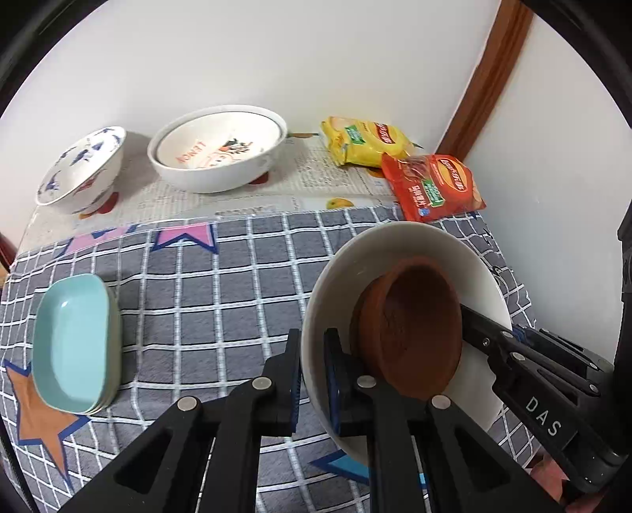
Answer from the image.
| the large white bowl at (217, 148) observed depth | 33.4 cm. |
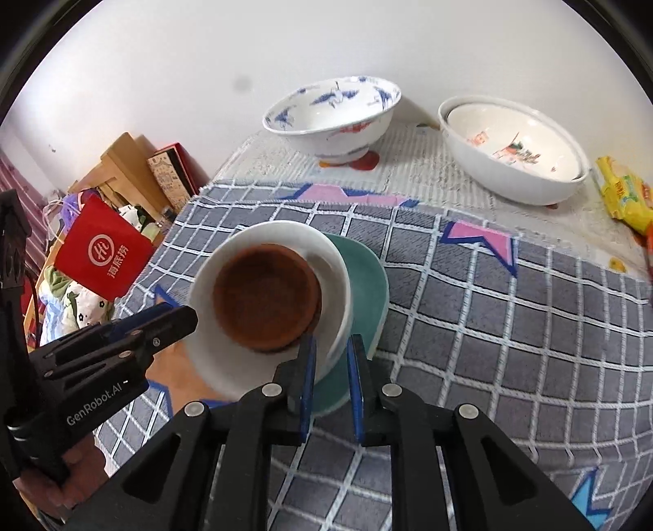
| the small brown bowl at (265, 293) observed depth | 17.1 cm. |
